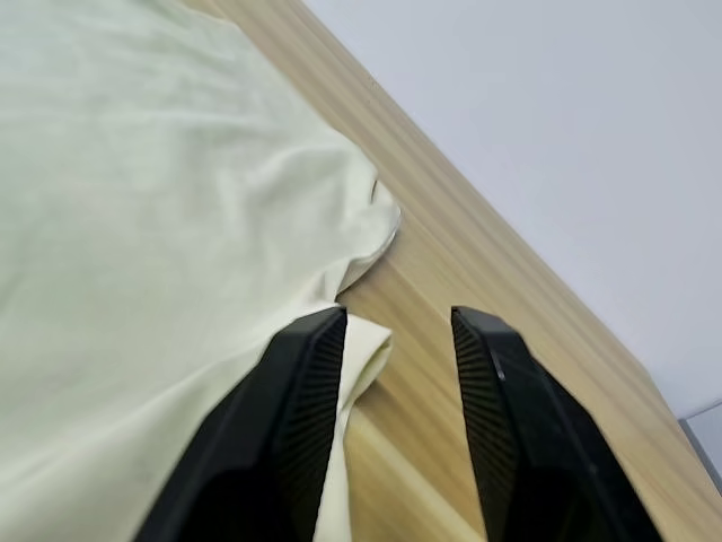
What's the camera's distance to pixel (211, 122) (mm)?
About 241 mm from the camera.
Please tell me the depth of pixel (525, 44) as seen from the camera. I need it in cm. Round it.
49 cm, roughly.
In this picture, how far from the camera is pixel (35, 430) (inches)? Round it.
It's 4 in away.
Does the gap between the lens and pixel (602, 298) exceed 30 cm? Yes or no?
yes
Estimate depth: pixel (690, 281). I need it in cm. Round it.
It's roughly 53 cm from the lens.
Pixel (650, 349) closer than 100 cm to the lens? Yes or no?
yes
